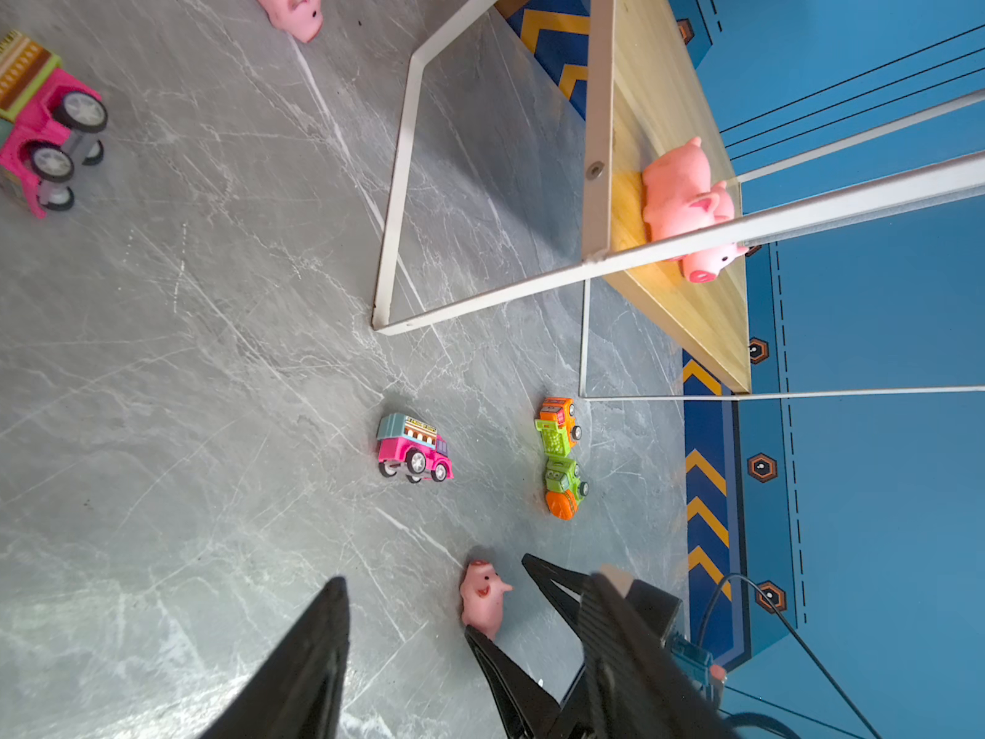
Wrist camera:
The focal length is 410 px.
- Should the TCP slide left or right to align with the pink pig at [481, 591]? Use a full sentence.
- Horizontally, the pink pig at [481, 591] is offset from the gripper to the right.
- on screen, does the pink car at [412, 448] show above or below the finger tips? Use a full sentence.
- In the image, the pink car at [412, 448] is above the finger tips.
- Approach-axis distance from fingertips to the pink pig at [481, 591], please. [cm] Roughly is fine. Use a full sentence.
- Projected onto the approach axis, the distance from the fingertips to the pink pig at [481, 591] comes to 14 cm.
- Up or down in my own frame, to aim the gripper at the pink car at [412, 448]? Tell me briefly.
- The gripper should go down.
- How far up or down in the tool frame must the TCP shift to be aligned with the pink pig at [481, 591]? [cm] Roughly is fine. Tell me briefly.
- Move 19 cm down.
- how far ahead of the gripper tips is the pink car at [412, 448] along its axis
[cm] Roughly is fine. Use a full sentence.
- Along where the gripper points, the separation between its tips and the pink car at [412, 448] is 15 cm.
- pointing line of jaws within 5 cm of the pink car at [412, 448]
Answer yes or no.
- No.
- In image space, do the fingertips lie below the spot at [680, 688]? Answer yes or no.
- No.
